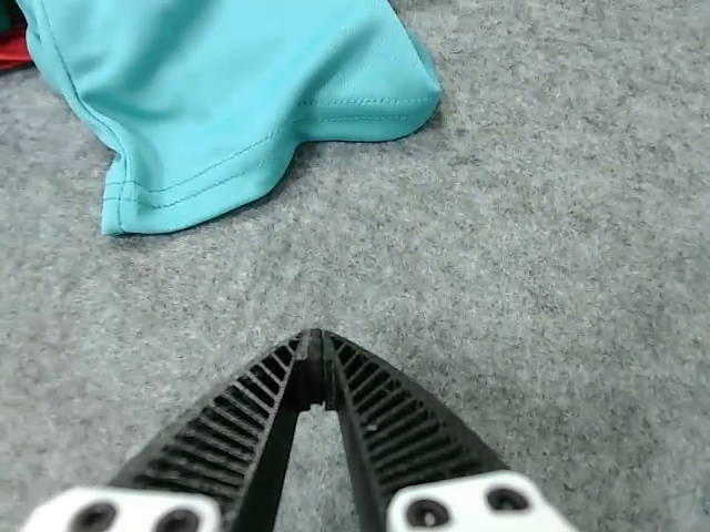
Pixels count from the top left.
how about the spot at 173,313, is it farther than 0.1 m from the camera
yep
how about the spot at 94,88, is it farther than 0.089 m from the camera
yep
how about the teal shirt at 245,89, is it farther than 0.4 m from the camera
nope
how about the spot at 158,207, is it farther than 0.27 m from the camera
nope
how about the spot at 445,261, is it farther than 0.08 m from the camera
yep
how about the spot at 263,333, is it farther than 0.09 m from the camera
yep
